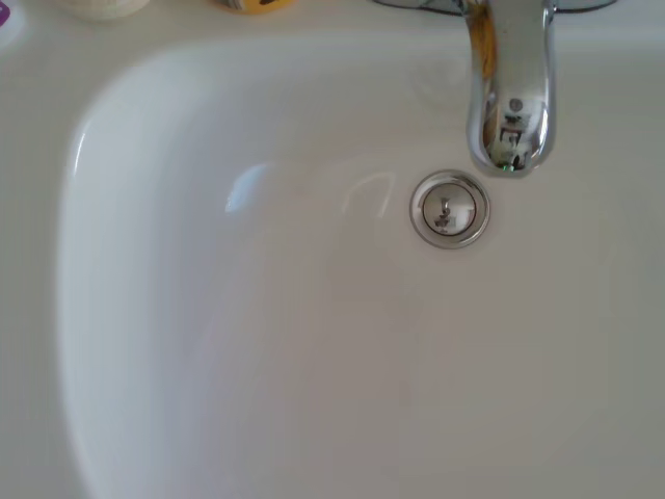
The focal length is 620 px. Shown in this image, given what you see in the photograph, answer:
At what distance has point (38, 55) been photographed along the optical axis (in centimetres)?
58.6

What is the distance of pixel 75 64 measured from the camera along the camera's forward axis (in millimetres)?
586

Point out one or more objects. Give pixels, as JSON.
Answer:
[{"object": "drain", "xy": [449, 208]}]

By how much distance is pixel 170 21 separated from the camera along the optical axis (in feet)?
1.958

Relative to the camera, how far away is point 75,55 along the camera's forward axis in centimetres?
58.7
